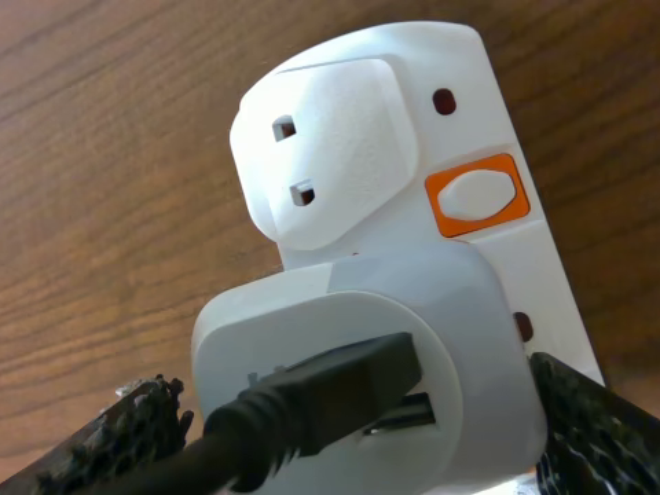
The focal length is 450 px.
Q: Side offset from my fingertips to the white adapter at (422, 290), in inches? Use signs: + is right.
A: +0.6
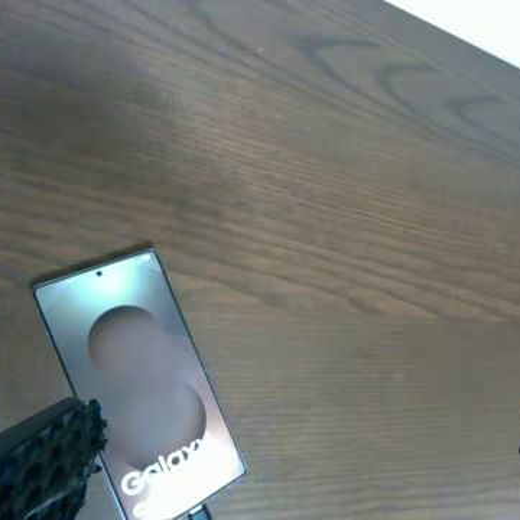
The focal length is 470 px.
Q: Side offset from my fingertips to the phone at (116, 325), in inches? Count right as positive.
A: -4.8
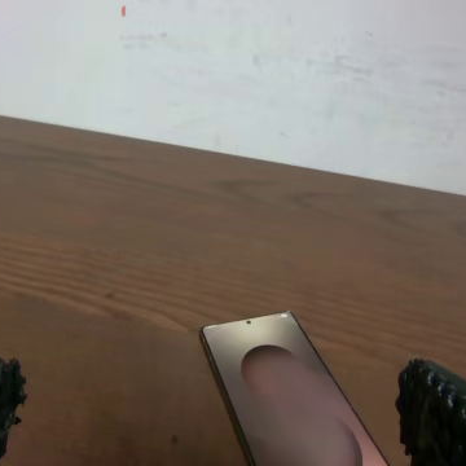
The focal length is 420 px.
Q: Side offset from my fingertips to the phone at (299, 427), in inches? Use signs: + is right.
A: +2.1
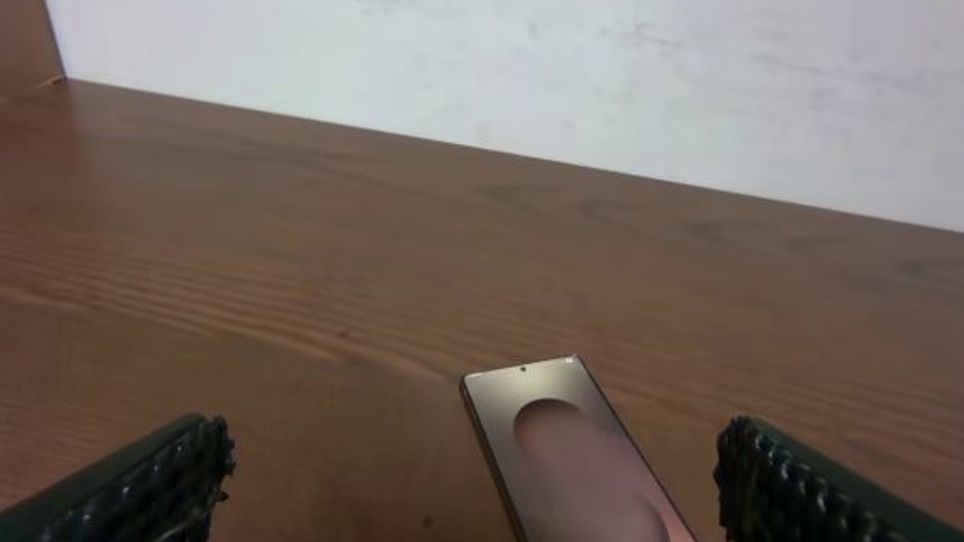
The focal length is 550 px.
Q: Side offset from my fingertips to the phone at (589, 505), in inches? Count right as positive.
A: +2.1
